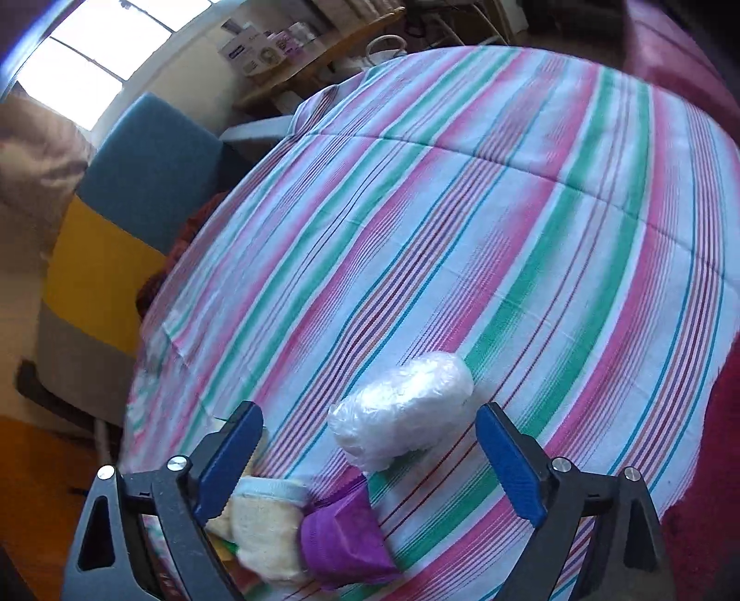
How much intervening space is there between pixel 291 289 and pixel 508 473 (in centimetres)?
20.6

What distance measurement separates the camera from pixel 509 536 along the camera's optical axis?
0.100 m

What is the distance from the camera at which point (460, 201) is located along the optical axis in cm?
17.8

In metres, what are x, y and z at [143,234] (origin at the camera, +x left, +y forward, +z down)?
(0.661, 0.609, -0.261)

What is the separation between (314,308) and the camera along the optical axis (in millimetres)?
213

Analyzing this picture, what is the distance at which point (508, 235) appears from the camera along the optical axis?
6.06 inches

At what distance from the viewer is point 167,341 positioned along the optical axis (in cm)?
32.1

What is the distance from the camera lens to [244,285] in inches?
10.69

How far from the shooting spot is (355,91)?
1.051 feet

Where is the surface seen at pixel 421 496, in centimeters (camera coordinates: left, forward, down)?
(-2.8, 13.1, 9.3)

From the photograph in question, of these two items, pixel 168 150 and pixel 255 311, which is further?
pixel 168 150

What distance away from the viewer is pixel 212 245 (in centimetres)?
34.5

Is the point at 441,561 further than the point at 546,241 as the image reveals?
No

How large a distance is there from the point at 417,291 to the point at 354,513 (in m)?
0.136

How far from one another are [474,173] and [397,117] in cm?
13.7

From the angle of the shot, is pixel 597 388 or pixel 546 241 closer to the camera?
pixel 597 388

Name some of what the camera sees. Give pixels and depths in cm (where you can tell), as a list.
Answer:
- purple wrapper [342, 540]: 11.2 cm
- dark red cloth [712, 485]

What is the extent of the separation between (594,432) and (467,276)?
114 millimetres
